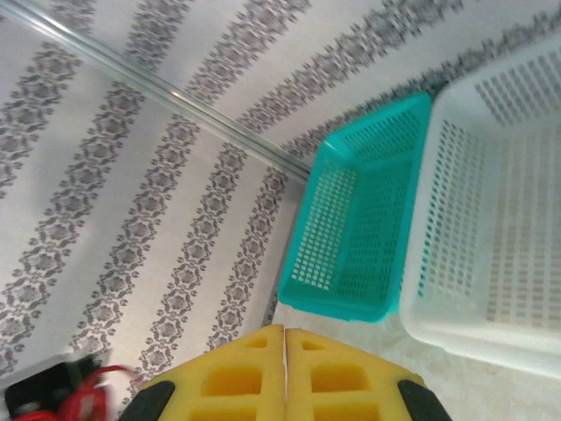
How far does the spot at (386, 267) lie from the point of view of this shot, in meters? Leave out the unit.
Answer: 0.572
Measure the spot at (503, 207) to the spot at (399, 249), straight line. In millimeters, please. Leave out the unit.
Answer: 151
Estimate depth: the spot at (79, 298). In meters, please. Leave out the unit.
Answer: 0.660
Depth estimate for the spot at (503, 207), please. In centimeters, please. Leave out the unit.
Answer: 44.5
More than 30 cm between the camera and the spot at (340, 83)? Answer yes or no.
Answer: Yes.
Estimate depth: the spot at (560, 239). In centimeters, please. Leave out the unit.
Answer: 37.9
